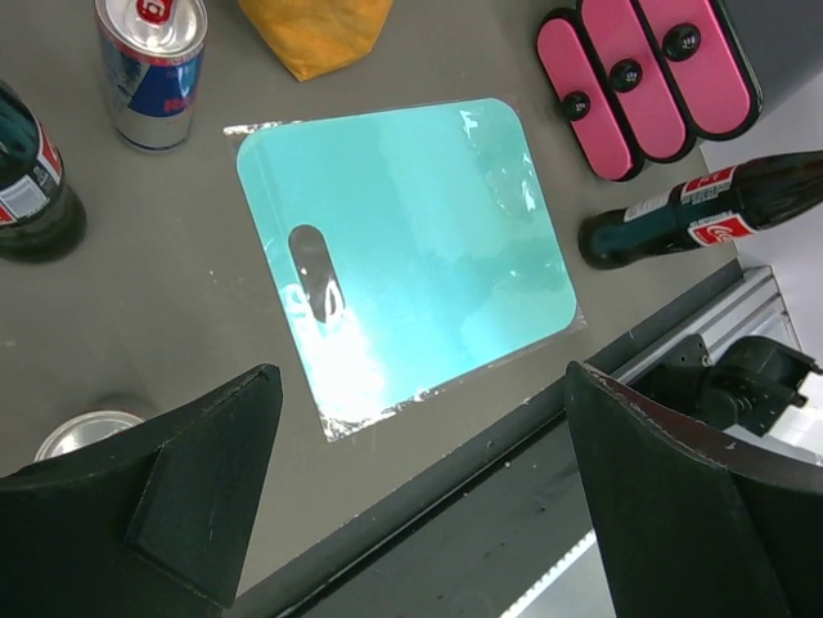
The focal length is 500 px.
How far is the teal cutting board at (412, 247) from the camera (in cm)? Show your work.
True size ≈ 25.5 cm
Edge pixels: (367, 113), (456, 378)
Size in the image = √((456 − 367)² + (378 − 113)²) = 280 px
Depth = focal length × true size / size in the image = 500 × 25.5 / 280 = 45.5 cm
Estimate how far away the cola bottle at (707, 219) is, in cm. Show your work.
True size ≈ 6.1 cm
Edge pixels: (694, 179), (716, 244)
Size in the image = √((716 − 694)² + (244 − 179)²) = 69 px
Depth = focal length × true size / size in the image = 500 × 6.1 / 69 = 44.2 cm
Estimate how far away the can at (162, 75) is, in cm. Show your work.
True size ≈ 4.9 cm
Edge pixels: (107, 75), (198, 75)
Size in the image = 198 − 107 = 91 px
Depth = focal length × true size / size in the image = 500 × 4.9 / 91 = 26.9 cm
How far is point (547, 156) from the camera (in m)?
0.551
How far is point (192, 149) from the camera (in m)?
0.381
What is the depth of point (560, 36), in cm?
52.0
